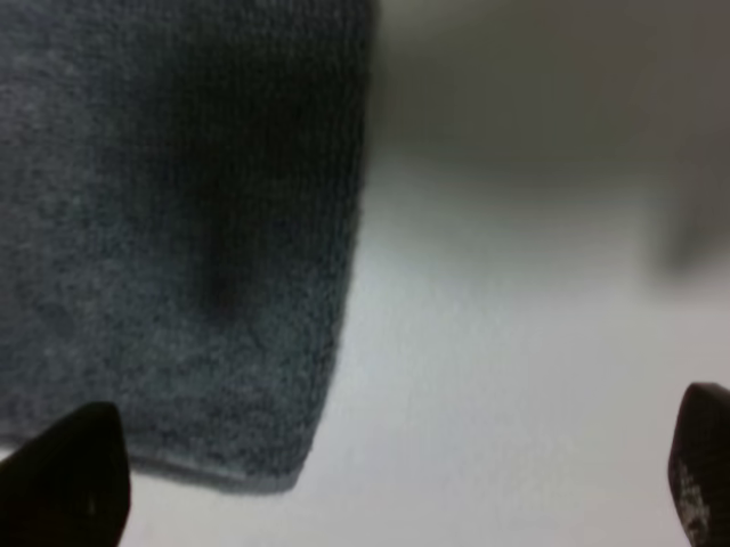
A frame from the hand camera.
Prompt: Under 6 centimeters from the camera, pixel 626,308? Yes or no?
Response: No.

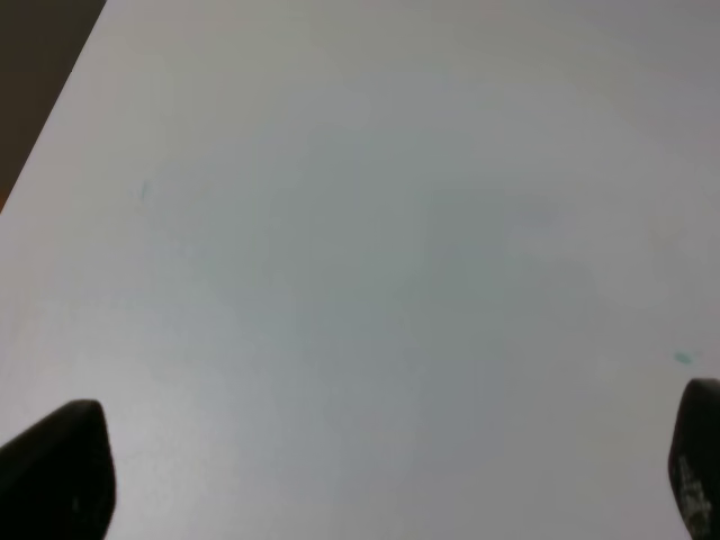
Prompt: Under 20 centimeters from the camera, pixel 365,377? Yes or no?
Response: No.

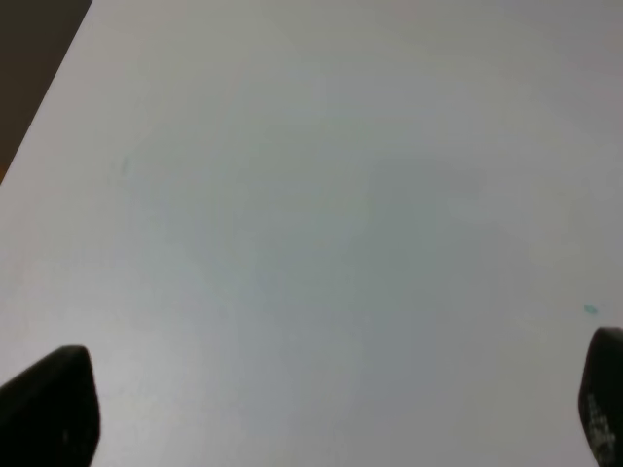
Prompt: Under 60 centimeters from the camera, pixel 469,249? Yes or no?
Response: Yes.

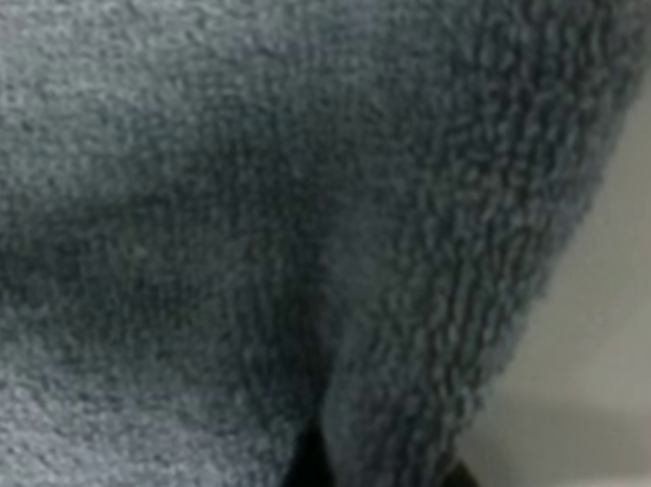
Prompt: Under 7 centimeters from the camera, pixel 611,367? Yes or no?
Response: No.

